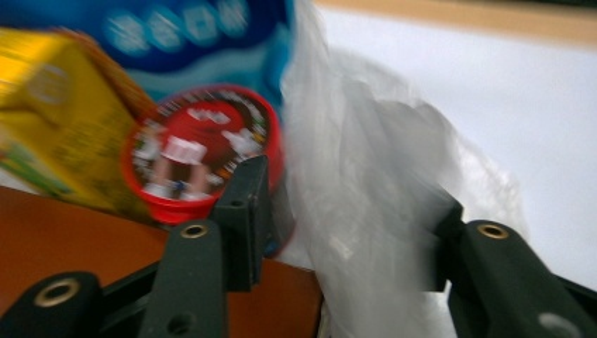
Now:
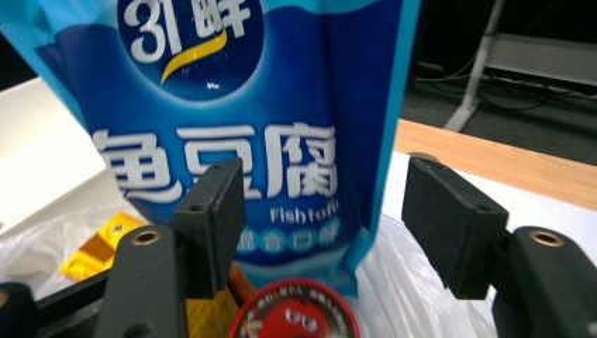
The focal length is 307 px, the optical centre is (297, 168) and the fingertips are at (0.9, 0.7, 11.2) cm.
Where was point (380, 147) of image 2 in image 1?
out of view
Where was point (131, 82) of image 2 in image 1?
out of view
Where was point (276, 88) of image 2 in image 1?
out of view
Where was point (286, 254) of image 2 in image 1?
[187, 49]
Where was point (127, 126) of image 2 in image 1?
out of view
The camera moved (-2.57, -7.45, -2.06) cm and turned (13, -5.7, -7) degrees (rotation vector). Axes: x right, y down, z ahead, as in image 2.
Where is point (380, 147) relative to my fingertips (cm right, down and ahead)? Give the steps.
In image 1: out of view, so can't triangulate
Depth ~ 13.2 cm
Right of the camera = (x - centre x) * depth / focal length = (380 - 297) * 13.2 / 307 = 3.6 cm
Down from the camera = (y - centre y) * depth / focal length = (147 - 168) * 13.2 / 307 = -0.9 cm
From the fingertips = (right, down, depth) - fingertips = (3.6, -0.9, 13.2) - (0.9, 0.7, 11.2) = (2.7, -1.6, 2.0) cm
If I closed now, would that point be between the fingertips? no
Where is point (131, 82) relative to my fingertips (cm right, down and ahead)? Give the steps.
In image 1: out of view, so can't triangulate
Depth ~ 13.0 cm
Right of the camera = (x - centre x) * depth / focal length = (131 - 297) * 13.0 / 307 = -7.0 cm
Down from the camera = (y - centre y) * depth / focal length = (82 - 168) * 13.0 / 307 = -3.6 cm
From the fingertips = (right, down, depth) - fingertips = (-7.0, -3.6, 13.0) - (0.9, 0.7, 11.2) = (-7.9, -4.3, 1.8) cm
If I closed now, would that point be between the fingertips? no
